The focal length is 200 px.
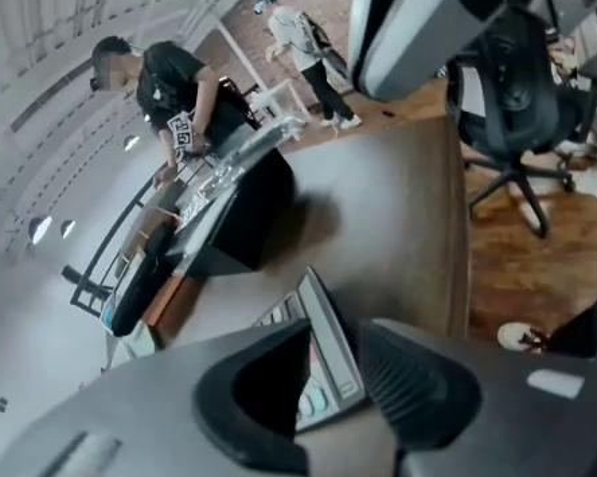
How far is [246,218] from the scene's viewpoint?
0.32 meters

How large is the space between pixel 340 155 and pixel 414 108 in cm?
201.5

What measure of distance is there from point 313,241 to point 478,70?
655mm

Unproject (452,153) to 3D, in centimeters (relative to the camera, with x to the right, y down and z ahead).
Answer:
(20.1, -11.1, 20.6)

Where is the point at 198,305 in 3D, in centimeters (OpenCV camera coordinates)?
(-18.9, 12.6, 36.1)

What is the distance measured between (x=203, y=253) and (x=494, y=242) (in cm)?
106.9

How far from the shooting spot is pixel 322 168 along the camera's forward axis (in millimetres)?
373

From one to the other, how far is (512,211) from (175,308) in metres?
1.34

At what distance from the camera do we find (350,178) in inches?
12.07

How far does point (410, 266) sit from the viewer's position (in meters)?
0.17

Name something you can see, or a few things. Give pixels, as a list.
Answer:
- calculator (334, 360)

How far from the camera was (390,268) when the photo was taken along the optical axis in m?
0.19

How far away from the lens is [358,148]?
0.34m

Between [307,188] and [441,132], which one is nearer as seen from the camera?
[441,132]

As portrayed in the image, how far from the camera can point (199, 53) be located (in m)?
2.81

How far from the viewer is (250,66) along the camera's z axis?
9.543 feet

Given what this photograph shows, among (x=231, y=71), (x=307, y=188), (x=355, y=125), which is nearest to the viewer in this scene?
(x=307, y=188)

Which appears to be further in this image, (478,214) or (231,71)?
(231,71)
